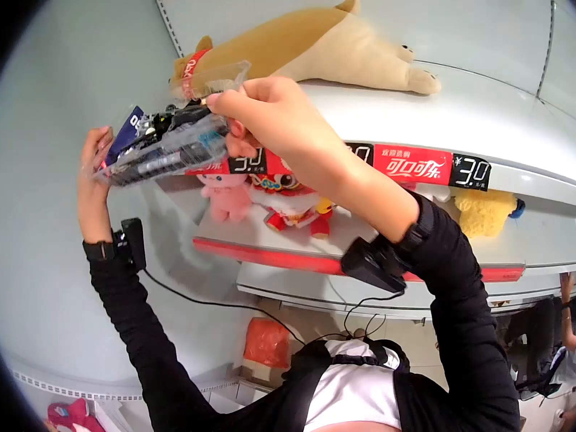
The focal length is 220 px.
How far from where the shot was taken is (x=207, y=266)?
0.935m

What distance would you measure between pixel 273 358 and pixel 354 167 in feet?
4.501

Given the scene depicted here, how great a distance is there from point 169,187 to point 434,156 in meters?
0.598

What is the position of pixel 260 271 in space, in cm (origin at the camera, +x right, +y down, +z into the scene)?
(-10.3, 20.0, 78.1)

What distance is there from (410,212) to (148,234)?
2.592 ft

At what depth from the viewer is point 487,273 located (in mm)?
325

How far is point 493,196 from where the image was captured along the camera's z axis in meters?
0.294

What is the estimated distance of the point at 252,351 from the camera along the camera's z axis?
3.981 ft

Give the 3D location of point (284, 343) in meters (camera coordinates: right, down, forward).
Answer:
(-0.035, 0.801, 1.231)

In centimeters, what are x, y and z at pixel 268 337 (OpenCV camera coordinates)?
(-13.7, 78.2, 126.8)

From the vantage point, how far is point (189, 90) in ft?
1.084

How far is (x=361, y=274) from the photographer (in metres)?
0.186

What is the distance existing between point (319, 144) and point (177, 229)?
78.7cm

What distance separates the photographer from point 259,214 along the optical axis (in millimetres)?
547

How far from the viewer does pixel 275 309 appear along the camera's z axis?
1.285 meters

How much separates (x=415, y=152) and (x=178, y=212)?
618 mm

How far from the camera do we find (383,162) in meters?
0.190

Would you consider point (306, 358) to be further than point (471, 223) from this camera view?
Yes

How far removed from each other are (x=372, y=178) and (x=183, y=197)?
55.4cm
